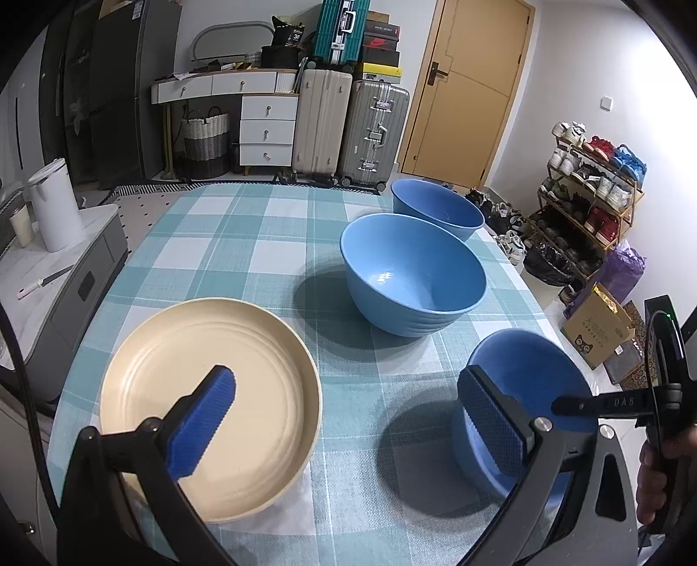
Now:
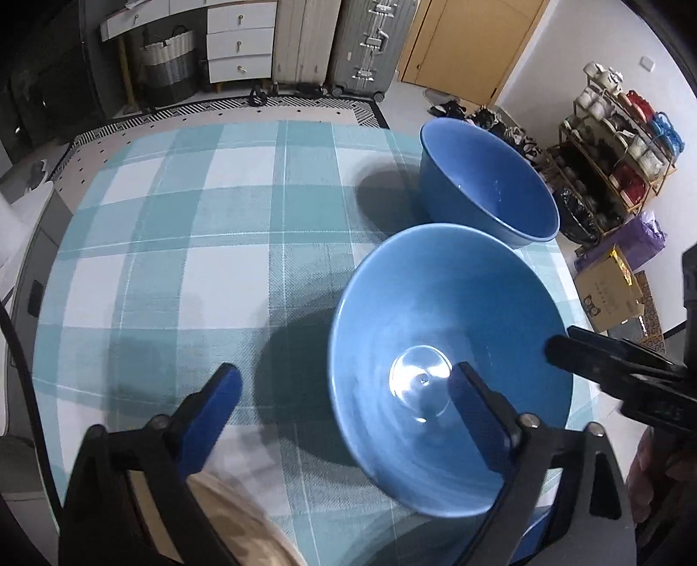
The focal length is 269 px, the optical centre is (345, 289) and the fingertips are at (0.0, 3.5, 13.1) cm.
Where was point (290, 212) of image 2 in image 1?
[318, 230]
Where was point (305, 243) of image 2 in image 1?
[327, 244]
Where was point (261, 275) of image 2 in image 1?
[300, 254]
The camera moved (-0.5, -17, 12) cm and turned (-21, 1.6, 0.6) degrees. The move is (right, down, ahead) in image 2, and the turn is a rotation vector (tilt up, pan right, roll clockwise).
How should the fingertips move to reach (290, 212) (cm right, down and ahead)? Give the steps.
In image 1: (318, 230)
Lens distortion: small
Corrected for the turn = (318, 230) rotated by (21, -1.6, -0.6) degrees = (304, 112)
Disparity in y = 112 - 212 = -100 px
Pixels from centre = 112 - 289 = -177 px
Depth = (focal length * move down - pixels from centre * move ahead) / disparity = (269 * (-17) - (-177) * 12) / (-100) = (-4573 - (-2124)) / (-100) = -2449 / (-100) = 24.5 cm
Right of the camera: about -5.3 cm
Down from the camera: about -7.4 cm
Offset = (right, down, depth) - fingertips = (-5.3, -7.4, 24.5) - (0.0, 3.5, 13.1) = (-5.3, -10.9, 11.4) cm
Is that point where the fingertips would close? no
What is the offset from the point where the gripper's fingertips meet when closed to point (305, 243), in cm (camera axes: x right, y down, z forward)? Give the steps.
In image 1: (327, 244)
Lens distortion: small
Corrected for the turn = (327, 244) rotated by (21, -1.6, -0.6) degrees = (315, 131)
Disparity in y = 131 - 243 = -112 px
Pixels from centre = 131 - 289 = -158 px
Depth = (focal length * move down - pixels from centre * move ahead) / disparity = (269 * (-17) - (-158) * 12) / (-112) = (-4573 - (-1896)) / (-112) = -2677 / (-112) = 23.9 cm
Right of the camera = (x - centre x) * depth / focal length = (305 - 345) * 23.9 / 269 = -3.6 cm
Down from the camera = (y - centre y) * depth / focal length = (243 - 289) * 23.9 / 269 = -4.1 cm
Offset = (right, down, depth) - fingertips = (-3.6, -4.1, 23.9) - (0.0, 3.5, 13.1) = (-3.6, -7.6, 10.8) cm
Is that point where the fingertips would close? no
